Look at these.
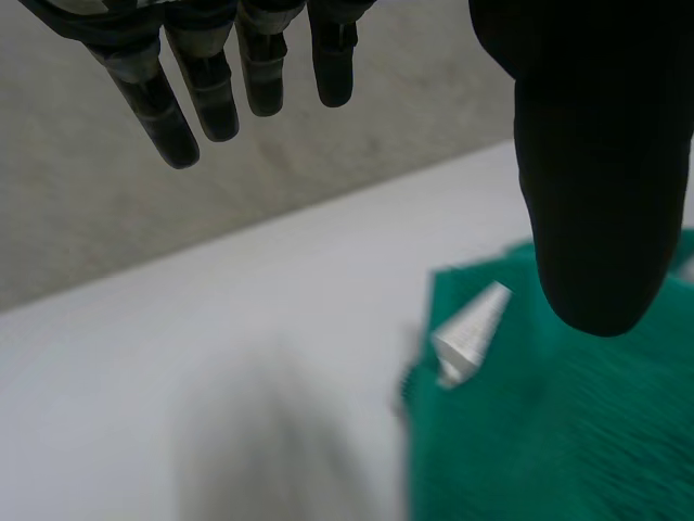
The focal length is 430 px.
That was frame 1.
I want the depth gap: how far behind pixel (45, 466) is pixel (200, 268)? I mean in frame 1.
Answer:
around 0.271m
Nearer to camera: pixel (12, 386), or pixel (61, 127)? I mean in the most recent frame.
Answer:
pixel (12, 386)
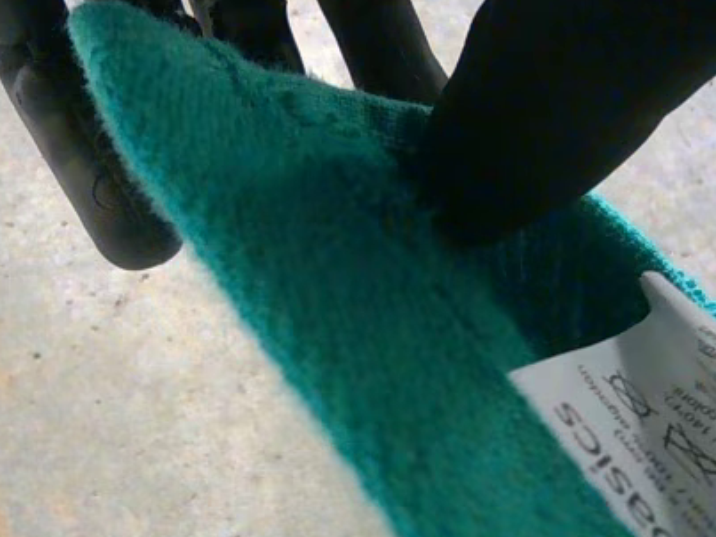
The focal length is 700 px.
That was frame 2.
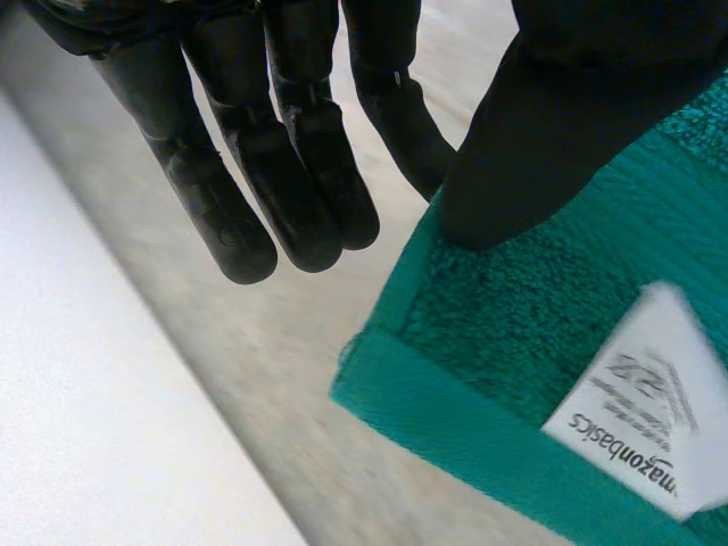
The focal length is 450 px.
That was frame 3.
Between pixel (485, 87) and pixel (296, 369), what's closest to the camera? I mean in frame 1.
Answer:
pixel (296, 369)
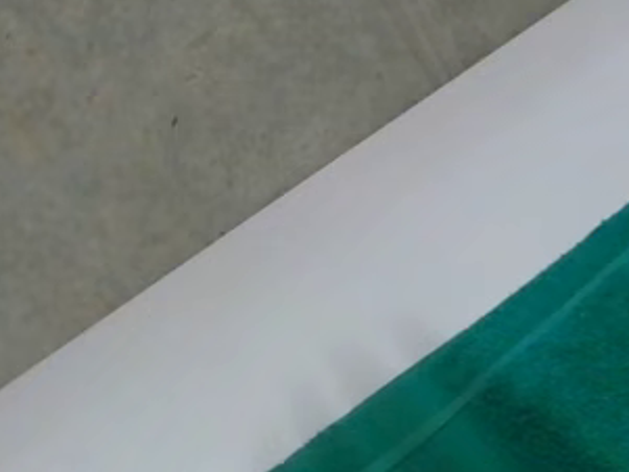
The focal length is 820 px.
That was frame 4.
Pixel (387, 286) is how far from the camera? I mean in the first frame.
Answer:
around 0.474m
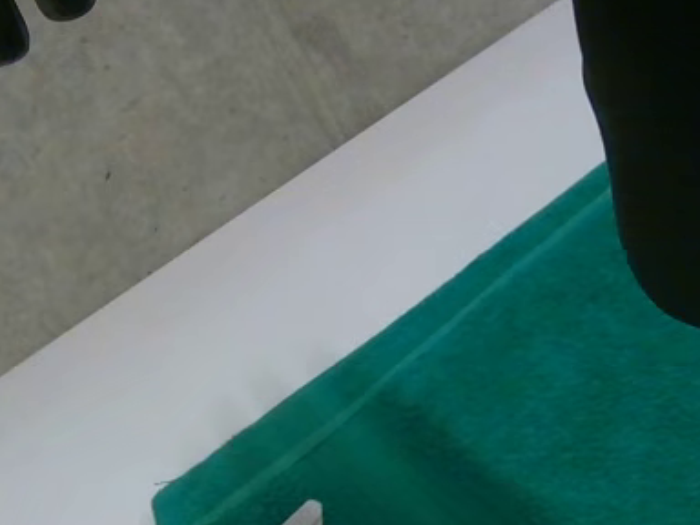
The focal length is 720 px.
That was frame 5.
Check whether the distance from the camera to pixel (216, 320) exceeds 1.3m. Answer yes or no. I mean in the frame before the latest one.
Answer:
no
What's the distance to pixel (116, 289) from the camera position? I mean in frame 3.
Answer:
around 0.718m
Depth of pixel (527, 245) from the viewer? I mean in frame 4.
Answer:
around 0.418m
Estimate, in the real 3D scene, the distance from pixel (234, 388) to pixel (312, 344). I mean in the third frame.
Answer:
around 0.137m
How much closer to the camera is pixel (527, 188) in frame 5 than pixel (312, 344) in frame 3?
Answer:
0.169m
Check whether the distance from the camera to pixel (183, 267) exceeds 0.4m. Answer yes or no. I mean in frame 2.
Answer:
yes
